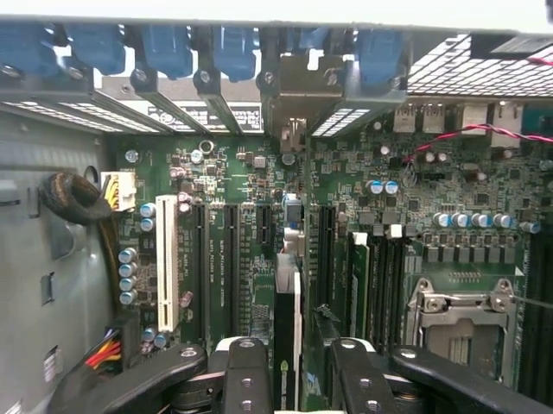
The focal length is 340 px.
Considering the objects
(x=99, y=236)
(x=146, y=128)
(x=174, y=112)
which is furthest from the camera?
(x=99, y=236)

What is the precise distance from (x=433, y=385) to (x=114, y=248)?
0.641 feet

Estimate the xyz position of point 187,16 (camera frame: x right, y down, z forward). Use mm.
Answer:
(-18, -39, 68)

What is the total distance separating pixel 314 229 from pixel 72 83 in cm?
15.6

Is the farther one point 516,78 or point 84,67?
point 516,78

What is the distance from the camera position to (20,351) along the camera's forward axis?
0.480ft

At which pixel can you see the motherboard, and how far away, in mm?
(234, 172), 219 mm

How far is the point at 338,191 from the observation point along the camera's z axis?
0.22m

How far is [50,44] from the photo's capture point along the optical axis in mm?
100

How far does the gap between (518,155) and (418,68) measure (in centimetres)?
13.1

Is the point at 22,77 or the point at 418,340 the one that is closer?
the point at 22,77

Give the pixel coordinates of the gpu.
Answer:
[287, 303]

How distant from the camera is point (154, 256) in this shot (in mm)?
222

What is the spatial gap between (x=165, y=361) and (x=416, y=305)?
182 mm

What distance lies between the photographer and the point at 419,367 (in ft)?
0.30

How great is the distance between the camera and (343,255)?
225mm

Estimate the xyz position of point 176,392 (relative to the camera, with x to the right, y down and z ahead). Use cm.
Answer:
(-2.6, 4.8, 8.9)

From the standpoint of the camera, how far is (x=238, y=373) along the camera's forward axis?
8.8cm

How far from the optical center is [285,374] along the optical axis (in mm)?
149
